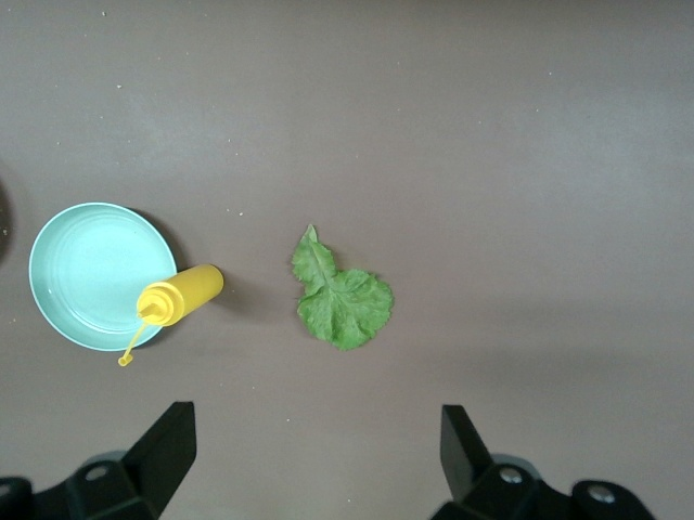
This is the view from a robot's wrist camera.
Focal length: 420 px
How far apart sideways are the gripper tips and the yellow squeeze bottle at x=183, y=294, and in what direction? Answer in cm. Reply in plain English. The TCP must translate sideways to align with the yellow squeeze bottle at x=183, y=294, by 16.0 cm left.
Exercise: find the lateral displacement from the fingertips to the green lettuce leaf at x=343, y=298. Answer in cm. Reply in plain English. Laterally, the green lettuce leaf at x=343, y=298 lies away from the gripper tips by 0.6 cm right.
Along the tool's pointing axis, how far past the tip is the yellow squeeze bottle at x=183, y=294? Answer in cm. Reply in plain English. The forward offset of the yellow squeeze bottle at x=183, y=294 from the gripper's fingertips along the approach axis is 27.8 cm.
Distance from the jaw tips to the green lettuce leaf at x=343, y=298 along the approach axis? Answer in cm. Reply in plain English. Along where the gripper points, the separation between its tips and the green lettuce leaf at x=343, y=298 is 38.8 cm.
